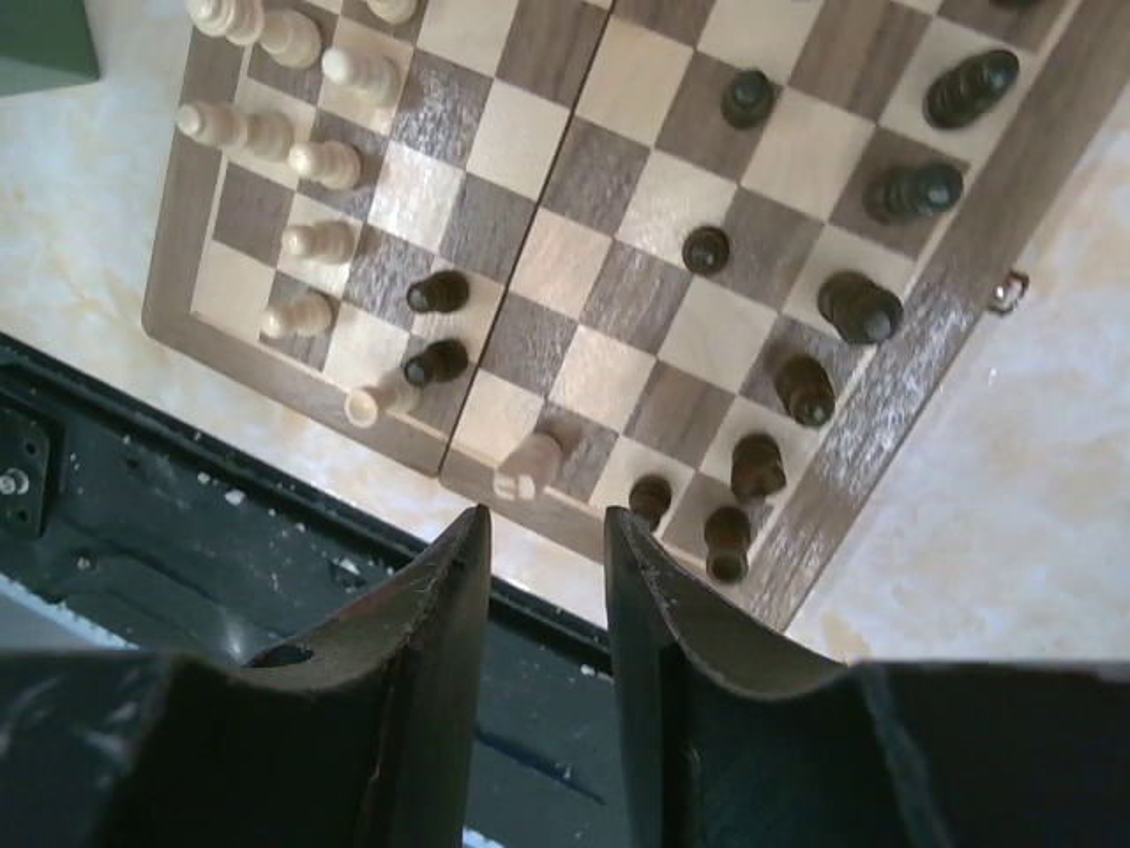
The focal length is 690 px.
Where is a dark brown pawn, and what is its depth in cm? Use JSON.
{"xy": [442, 361], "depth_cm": 24.3}
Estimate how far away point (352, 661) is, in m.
0.070
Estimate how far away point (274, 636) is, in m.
0.342
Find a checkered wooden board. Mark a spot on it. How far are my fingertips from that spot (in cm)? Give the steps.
Where the fingertips would meet: at (547, 524), depth ≈ 14.9 cm
Checkered wooden board: at (548, 158), depth ≈ 22.9 cm
Ahead = object depth − fingertip depth = 22.9 − 14.9 = 8.0 cm
Right of the fingertips ≈ -0.2 cm
Down from the fingertips ≈ -11.0 cm
Distance = √(ahead² + right² + down²) = √(8.0² + (-0.2)² + (-11.0)²) = 13.6 cm
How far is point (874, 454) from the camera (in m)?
0.232
